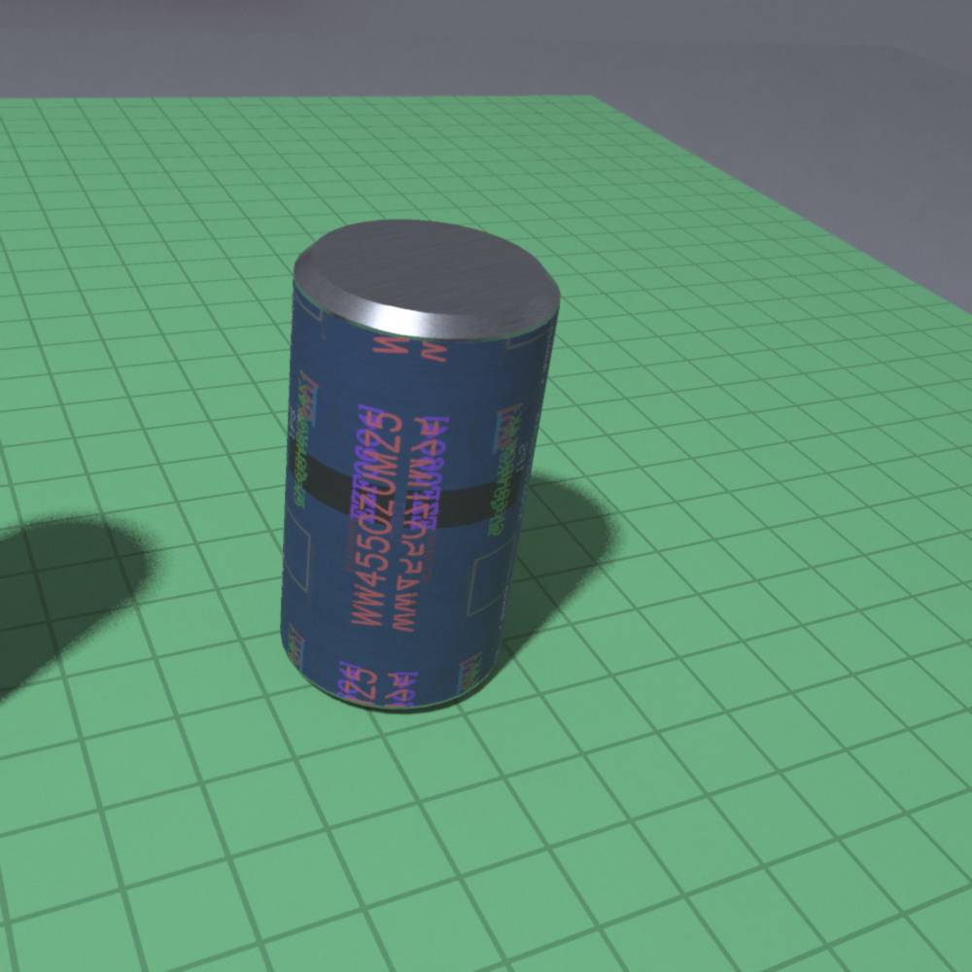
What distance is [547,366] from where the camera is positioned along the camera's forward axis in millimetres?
291

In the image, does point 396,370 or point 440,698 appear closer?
point 396,370

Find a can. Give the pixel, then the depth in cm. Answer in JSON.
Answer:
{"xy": [408, 455], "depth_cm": 27.6}

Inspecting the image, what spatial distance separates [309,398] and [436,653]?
79 millimetres

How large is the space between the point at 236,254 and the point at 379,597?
32.8cm

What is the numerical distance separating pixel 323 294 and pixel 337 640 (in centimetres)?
9.6

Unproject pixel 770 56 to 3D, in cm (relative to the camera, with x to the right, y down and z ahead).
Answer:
(123.3, -186.1, 503.7)

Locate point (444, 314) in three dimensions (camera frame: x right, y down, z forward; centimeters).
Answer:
(-0.9, -3.9, 26.1)

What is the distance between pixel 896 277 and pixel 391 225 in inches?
17.75

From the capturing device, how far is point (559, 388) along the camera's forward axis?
50.1 cm

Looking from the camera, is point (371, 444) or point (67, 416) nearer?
point (371, 444)

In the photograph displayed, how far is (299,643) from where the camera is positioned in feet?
1.06

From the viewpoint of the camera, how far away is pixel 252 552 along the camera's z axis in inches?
14.90

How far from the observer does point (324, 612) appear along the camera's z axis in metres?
0.31

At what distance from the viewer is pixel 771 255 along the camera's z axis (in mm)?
672

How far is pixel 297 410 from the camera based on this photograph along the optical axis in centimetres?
28.9

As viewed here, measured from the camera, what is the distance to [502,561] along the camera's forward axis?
0.31 metres
